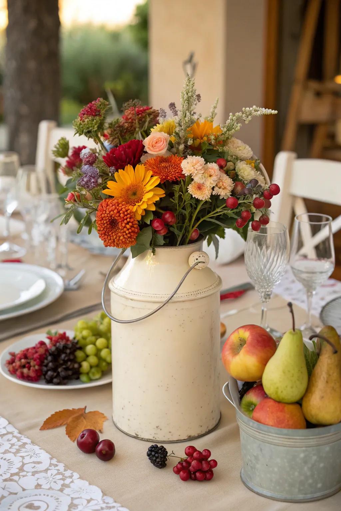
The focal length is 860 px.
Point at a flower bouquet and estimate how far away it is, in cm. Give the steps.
Location: (164, 174)
Endpoints: (62, 169), (278, 188)
Span in the image = √((278 - 62)² + (188 - 169)²) = 217 px
Real span ≈ 28.4 cm
Distance = focal length · real span / span in the image = 860 · 28.4 / 217 = 112.6 cm
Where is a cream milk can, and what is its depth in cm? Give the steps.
Location: (165, 344)
Endpoints: (165, 441), (167, 248)
Span in the image = √((167 - 165)² + (441 - 248)²) = 193 px
Real span ≈ 26.1 cm
Distance = focal length · real span / span in the image = 860 · 26.1 / 193 = 116.3 cm
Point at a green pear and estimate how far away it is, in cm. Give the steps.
Location: (287, 368)
Endpoints: (281, 402), (291, 304)
Span in the image = √((291 - 281)² + (402 - 304)²) = 99 px
Real span ≈ 11.5 cm
Distance = focal length · real span / span in the image = 860 · 11.5 / 99 = 99.9 cm
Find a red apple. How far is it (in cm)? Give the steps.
Location: (248, 352)
Endpoints: (234, 377), (260, 326)
Span in the image = √((260 - 234)² + (377 - 326)²) = 57 px
Real span ≈ 7.1 cm
Distance = focal length · real span / span in the image = 860 · 7.1 / 57 = 107.1 cm
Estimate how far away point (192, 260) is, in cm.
113.9
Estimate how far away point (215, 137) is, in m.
1.139
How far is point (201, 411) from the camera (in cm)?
118.5
